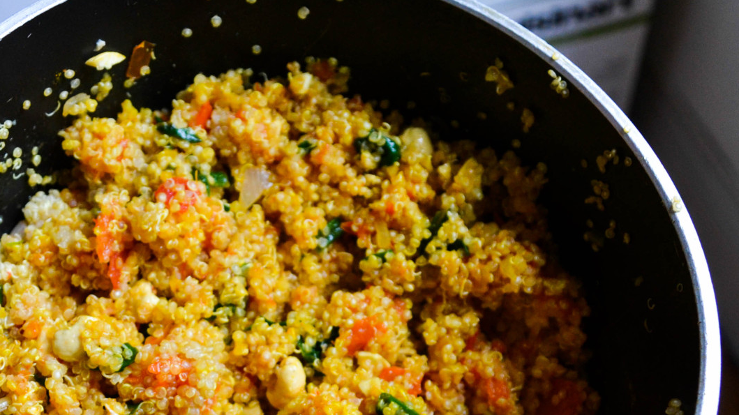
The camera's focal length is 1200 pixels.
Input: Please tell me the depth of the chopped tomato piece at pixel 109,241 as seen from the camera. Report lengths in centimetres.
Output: 29.9 centimetres
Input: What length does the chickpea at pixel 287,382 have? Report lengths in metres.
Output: 0.013 metres
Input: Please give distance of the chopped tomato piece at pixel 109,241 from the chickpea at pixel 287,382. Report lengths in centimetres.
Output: 5.6 centimetres
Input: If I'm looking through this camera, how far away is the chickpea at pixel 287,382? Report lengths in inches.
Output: 11.5 inches
